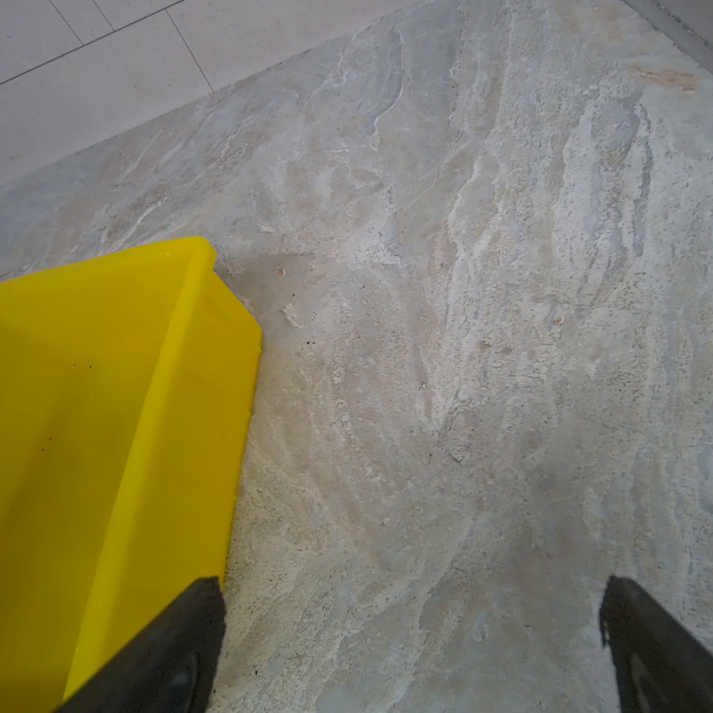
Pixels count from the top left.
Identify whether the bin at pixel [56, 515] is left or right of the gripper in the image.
left

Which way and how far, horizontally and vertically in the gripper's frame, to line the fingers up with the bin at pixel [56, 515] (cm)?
21.9 left and 11.8 down

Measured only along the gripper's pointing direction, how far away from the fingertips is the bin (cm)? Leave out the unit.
13.7

